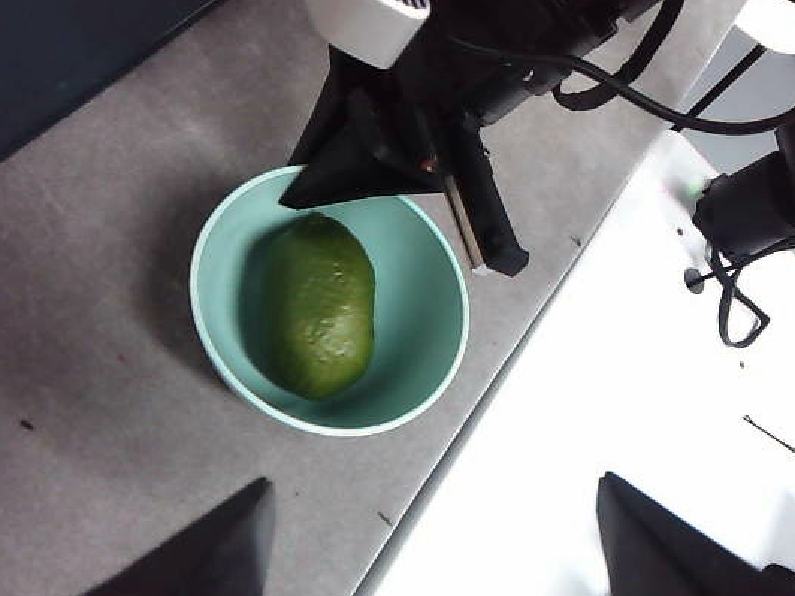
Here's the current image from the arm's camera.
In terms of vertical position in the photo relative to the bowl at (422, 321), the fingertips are further down.
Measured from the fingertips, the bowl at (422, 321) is 20.7 cm away.
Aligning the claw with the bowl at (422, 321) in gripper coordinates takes 0.9 cm left and 3.9 cm down.
